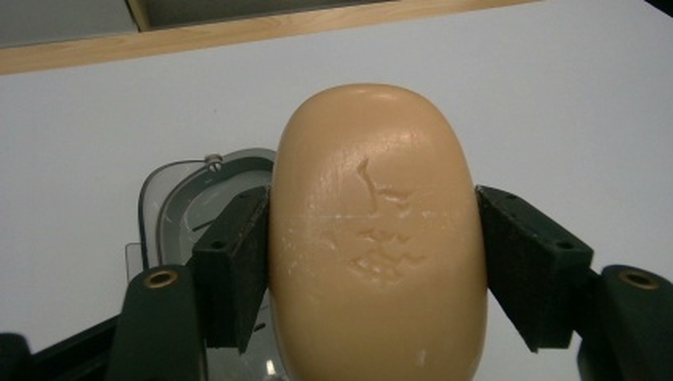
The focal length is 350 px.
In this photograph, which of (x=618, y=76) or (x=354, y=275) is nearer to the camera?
(x=354, y=275)

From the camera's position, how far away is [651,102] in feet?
1.127

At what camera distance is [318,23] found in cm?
38.7

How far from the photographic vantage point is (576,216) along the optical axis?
256mm

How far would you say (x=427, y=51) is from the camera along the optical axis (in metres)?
0.359

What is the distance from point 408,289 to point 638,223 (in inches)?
11.00

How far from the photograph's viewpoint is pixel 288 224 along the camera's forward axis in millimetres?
84

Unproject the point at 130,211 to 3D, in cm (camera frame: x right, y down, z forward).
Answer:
(-13.6, 1.4, 22.6)

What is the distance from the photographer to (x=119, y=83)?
29.2 cm

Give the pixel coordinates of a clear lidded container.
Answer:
[186, 207]

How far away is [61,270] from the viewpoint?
0.200 meters

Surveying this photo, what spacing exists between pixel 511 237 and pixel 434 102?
10.11 inches

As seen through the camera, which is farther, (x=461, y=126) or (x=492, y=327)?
(x=461, y=126)

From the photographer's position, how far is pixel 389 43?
0.361 m

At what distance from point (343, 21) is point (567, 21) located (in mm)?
280

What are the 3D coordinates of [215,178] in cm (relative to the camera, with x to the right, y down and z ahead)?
(-7.1, -0.7, 20.2)

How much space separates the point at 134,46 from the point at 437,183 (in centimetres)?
37.3

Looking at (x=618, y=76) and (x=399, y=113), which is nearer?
(x=399, y=113)
